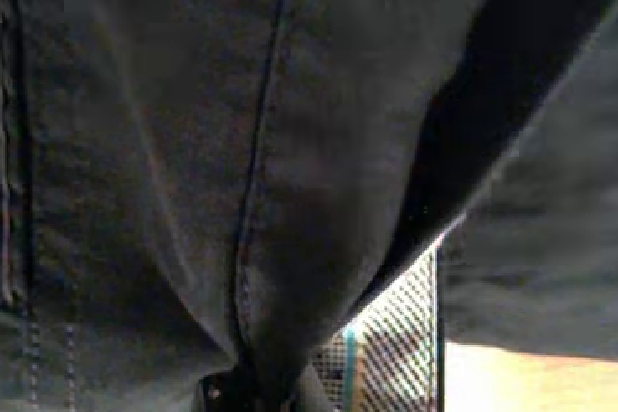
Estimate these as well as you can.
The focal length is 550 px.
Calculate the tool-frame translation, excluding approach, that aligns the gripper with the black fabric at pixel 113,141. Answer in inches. You'd move 1.7 inches left and 0.9 inches up.
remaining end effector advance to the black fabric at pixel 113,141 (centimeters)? 6.2 centimeters ahead.
